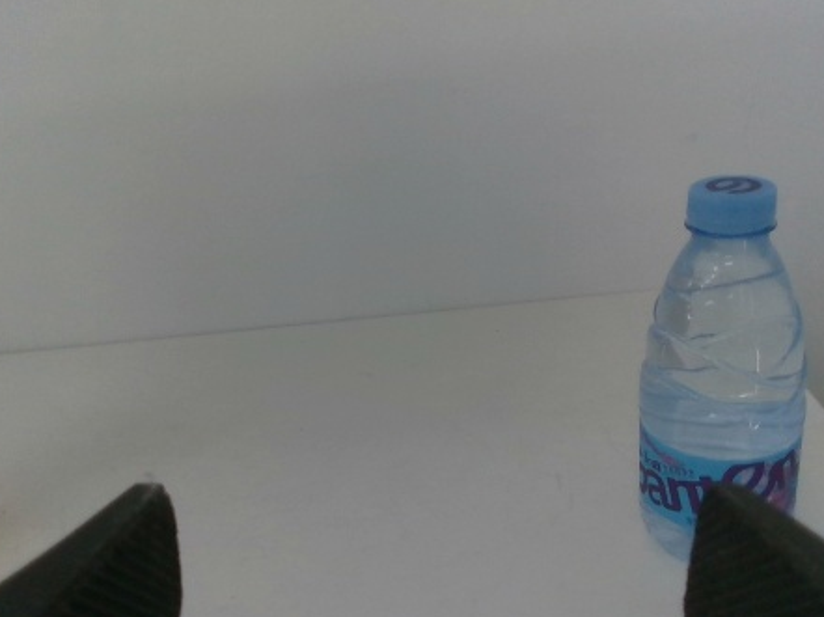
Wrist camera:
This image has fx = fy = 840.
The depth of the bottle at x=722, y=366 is 33.4 centimeters.
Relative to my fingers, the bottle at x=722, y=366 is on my right.
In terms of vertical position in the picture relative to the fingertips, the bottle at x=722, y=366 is further up.
